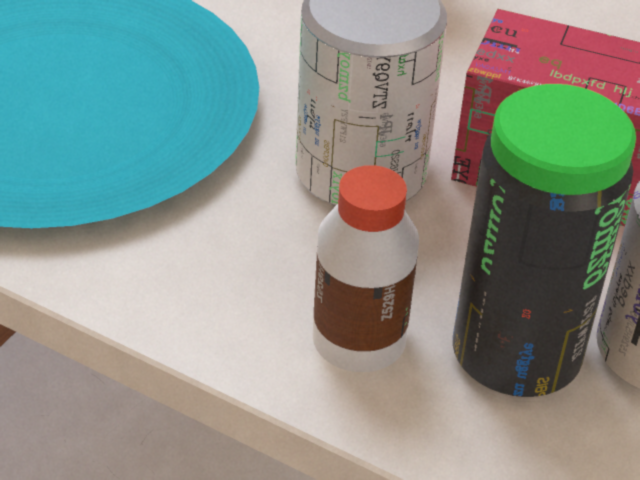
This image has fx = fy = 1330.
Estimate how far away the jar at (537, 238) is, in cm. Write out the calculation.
Physical span ≈ 6.2 cm
Opposite edges: (471, 222), (610, 257)
Apparent span = sqrt((610 - 471)^2 + (257 - 222)^2) = 143 px
Distance = focal length * physical span / apparent span = 1330 * 6.2 / 143 = 57.7 cm
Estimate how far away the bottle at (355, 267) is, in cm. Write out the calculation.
Physical span ≈ 4.5 cm
Opposite edges: (316, 264), (414, 272)
Apparent span = sqrt((414 - 316)^2 + (272 - 264)^2) = 98 px
Distance = focal length * physical span / apparent span = 1330 * 4.5 / 98 = 61.1 cm
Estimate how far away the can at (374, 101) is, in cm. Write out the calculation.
Physical span ≈ 7.2 cm
Opposite edges: (298, 99), (436, 104)
Apparent span = sqrt((436 - 298)^2 + (104 - 99)^2) = 138 px
Distance = focal length * physical span / apparent span = 1330 * 7.2 / 138 = 69.4 cm
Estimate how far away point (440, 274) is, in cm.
69.0
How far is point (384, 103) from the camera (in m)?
0.67
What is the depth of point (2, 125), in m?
0.76
